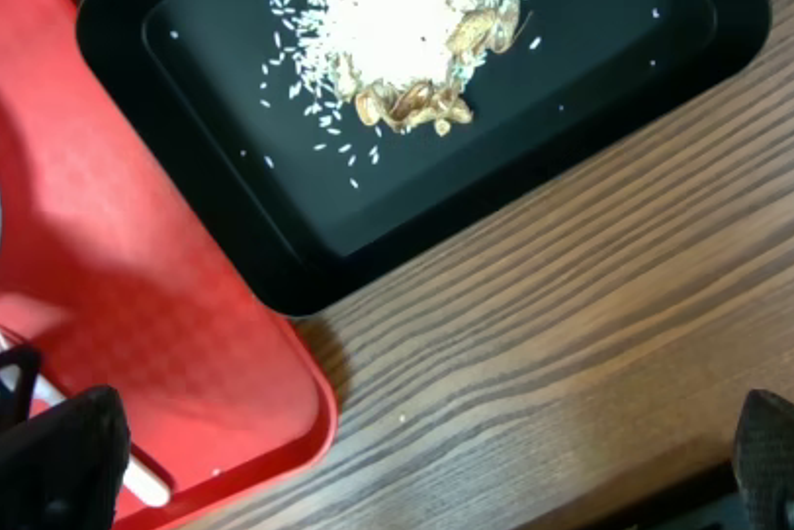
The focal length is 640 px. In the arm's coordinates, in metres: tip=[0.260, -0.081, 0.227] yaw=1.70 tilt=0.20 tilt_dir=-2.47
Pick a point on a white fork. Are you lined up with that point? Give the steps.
White fork: pixel (143, 482)
Where the gripper would land: (483, 139)
Gap right in the picture: about -0.214 m
Gap up in the picture: about -0.230 m
Picture right, in the arm's axes = (cos(yaw), sin(yaw)) = (cos(1.70), sin(1.70)) = (-0.129, 0.992)
Picture up, in the arm's axes = (-sin(yaw), cos(yaw)) = (-0.992, -0.129)
Move = gap right * picture right + gap up * picture up = -0.214 * (-0.129, 0.992) + (-0.230) * (-0.992, -0.129) = (0.256, -0.183) m
New position = tip + move = (0.260, -0.081) + (0.256, -0.183) = (0.516, -0.264) m
Distance to move = sqrt(0.256^2 + (-0.183)^2) = 0.315 m
Lined up (within 0.02 m)? 0.315 >= 0.02, so no
